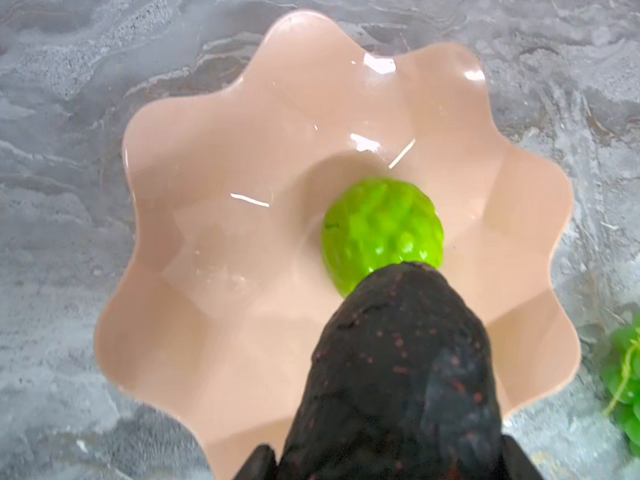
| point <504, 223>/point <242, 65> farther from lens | point <242, 65> |
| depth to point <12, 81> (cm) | 26 |
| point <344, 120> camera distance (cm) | 24 |
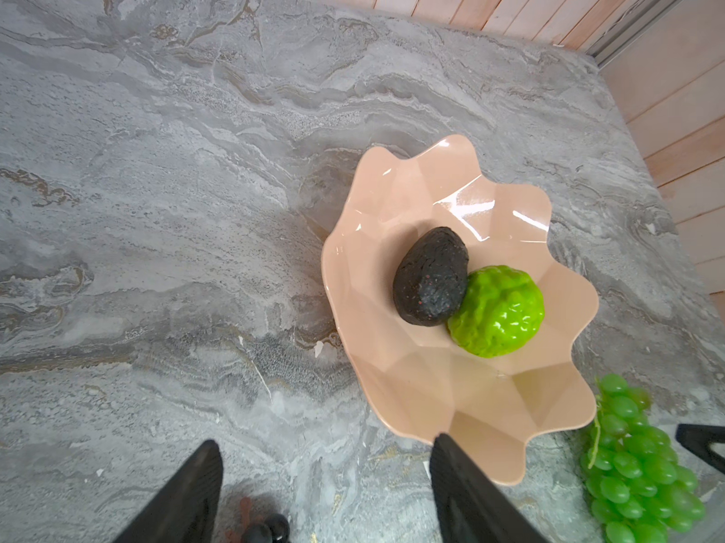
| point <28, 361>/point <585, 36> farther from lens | point <585, 36> |
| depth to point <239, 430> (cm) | 21 |
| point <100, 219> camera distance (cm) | 21 |
